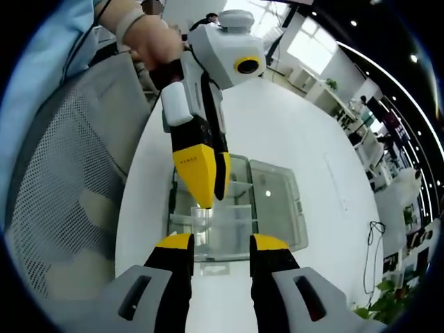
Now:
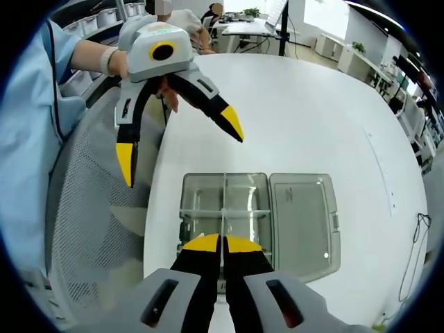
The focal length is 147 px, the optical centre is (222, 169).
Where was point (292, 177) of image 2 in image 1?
[265, 166]
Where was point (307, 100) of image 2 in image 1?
[277, 117]
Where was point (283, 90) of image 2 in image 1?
[258, 104]
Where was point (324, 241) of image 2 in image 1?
[288, 220]
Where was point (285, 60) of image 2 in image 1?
[263, 81]
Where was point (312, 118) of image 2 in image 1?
[279, 131]
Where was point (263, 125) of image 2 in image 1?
[240, 127]
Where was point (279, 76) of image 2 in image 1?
[256, 93]
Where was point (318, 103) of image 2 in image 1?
[285, 121]
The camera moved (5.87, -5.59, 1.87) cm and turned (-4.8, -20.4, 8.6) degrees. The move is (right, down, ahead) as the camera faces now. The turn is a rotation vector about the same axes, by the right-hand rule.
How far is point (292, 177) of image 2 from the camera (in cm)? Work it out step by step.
Same point in image 1: (265, 166)
Lens distortion: too large to triangulate
Depth ~ 20.1 cm
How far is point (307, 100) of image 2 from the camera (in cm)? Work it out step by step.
Same point in image 1: (277, 117)
Lens distortion: too large to triangulate
Depth ~ 33.2 cm
